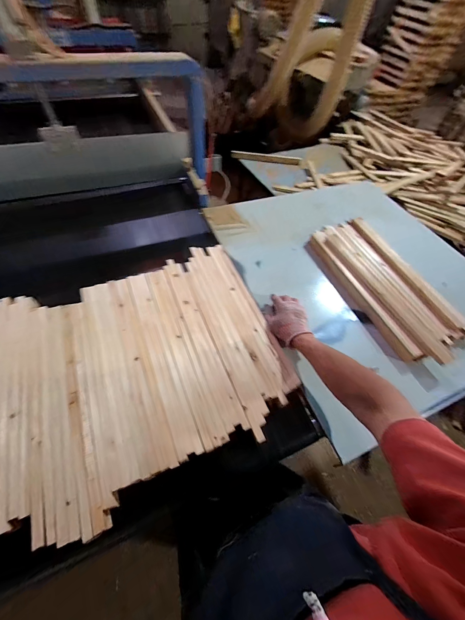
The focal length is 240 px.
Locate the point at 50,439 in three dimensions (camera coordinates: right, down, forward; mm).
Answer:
(-352, 251, 469)

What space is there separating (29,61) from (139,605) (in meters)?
1.969

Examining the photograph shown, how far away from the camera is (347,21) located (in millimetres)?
1489

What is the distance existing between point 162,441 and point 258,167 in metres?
1.721

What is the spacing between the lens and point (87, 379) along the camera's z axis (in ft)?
1.761

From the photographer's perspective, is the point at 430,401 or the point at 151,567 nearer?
the point at 430,401

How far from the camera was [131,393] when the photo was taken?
525 millimetres

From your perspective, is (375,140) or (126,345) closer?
(126,345)

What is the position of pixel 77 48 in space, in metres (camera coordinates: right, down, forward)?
(-0.837, -1.413, 1.312)

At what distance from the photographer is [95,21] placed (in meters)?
1.290

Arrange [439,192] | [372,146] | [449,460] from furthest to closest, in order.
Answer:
[372,146] → [439,192] → [449,460]

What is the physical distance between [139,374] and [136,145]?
942 mm

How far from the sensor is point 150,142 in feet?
3.251

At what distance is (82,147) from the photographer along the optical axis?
0.962 meters

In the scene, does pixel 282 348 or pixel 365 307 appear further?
pixel 365 307

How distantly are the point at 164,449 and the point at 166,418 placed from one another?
5.7 cm

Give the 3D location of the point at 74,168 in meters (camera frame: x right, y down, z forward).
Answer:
(-0.642, -0.575, 0.985)

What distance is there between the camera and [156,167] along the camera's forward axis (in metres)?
1.027

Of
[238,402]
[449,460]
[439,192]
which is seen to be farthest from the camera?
[439,192]

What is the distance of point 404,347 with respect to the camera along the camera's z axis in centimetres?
62.8

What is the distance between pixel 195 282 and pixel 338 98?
6.700ft

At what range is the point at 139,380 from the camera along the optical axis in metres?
0.542

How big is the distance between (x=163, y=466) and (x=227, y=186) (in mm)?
1054
